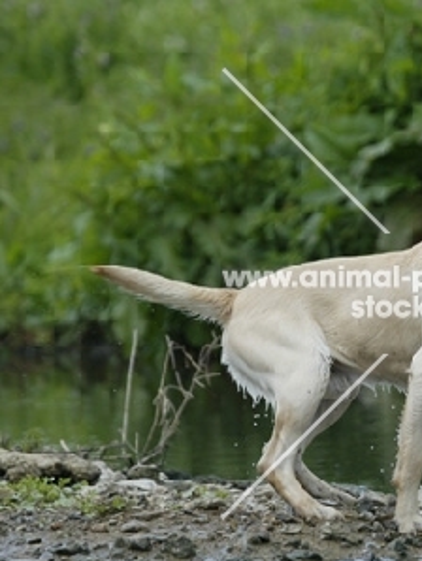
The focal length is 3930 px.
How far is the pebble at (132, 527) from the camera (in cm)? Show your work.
Edge pixels: (120, 528), (147, 525)
Physical span ≈ 12.9 cm
Apparent span = √((147 − 120)² + (528 − 525)²) = 27 px
Depth = focal length × physical span ÷ apparent span = 3930 × 12.9 ÷ 27 = 1877.7 cm
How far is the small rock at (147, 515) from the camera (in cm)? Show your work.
Edge pixels: (133, 515), (162, 515)
Physical span ≈ 14.0 cm
Apparent span = 162 − 133 = 29 px
Depth = focal length × physical span ÷ apparent span = 3930 × 14.0 ÷ 29 = 1897.2 cm
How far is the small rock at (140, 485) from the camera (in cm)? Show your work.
Edge pixels: (116, 483), (159, 486)
Physical span ≈ 22.8 cm
Apparent span = √((159 − 116)² + (486 − 483)²) = 43 px
Depth = focal length × physical span ÷ apparent span = 3930 × 22.8 ÷ 43 = 2083.8 cm
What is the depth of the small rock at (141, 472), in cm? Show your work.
Edge pixels: (126, 471), (159, 472)
Physical span ≈ 18.2 cm
Apparent span = √((159 − 126)² + (472 − 471)²) = 33 px
Depth = focal length × physical span ÷ apparent span = 3930 × 18.2 ÷ 33 = 2167.5 cm
